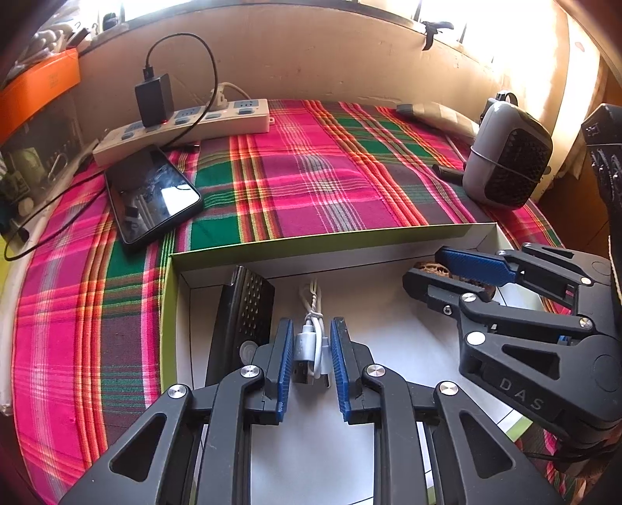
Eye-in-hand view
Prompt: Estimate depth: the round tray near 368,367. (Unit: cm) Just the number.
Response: Not in view

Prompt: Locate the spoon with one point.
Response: Can't see any spoon

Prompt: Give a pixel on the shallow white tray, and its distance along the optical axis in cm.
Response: 389,237, 13.9 centimeters

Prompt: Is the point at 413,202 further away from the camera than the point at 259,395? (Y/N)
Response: Y

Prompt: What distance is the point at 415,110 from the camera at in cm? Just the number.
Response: 34.2

